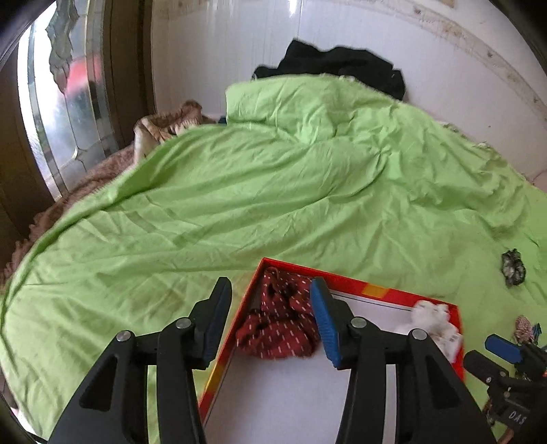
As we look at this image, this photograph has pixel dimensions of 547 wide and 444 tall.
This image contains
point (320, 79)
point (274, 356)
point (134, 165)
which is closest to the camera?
point (274, 356)

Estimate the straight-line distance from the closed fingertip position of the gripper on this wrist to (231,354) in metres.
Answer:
0.083

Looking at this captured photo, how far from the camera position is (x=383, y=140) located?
1.147ft

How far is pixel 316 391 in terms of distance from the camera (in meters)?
0.139

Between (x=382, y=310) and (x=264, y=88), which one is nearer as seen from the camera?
(x=382, y=310)

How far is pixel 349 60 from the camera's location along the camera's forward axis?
1.248 ft

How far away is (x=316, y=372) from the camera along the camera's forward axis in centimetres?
15.2

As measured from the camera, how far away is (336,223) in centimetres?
28.9

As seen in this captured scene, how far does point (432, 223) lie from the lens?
1.019 ft

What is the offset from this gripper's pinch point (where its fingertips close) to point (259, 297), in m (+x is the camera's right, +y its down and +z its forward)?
(-0.011, 0.029, 0.055)

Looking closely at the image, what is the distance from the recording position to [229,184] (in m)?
0.313

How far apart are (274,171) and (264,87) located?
0.233 m

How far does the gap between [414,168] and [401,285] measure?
0.827 ft

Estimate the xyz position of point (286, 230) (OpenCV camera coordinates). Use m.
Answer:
(0.018, 0.002, 0.269)

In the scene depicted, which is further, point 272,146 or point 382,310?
point 272,146

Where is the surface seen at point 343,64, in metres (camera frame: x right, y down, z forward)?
(0.178, -0.408, 0.381)

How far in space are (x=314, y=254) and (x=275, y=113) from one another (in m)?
0.322

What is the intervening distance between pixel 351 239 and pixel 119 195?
349mm

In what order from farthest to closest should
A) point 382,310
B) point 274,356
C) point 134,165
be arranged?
point 134,165, point 382,310, point 274,356

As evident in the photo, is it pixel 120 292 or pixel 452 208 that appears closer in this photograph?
pixel 120 292

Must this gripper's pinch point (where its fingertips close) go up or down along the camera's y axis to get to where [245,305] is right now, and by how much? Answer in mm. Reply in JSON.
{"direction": "down", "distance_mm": 32}

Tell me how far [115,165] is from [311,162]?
42.8cm

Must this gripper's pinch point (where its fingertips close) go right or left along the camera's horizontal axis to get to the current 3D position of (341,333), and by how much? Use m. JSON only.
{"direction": "right", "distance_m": 0.026}

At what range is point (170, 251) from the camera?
0.215 meters

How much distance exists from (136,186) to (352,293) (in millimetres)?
337

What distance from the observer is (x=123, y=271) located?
179 mm

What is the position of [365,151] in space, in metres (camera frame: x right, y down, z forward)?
(0.179, -0.147, 0.354)
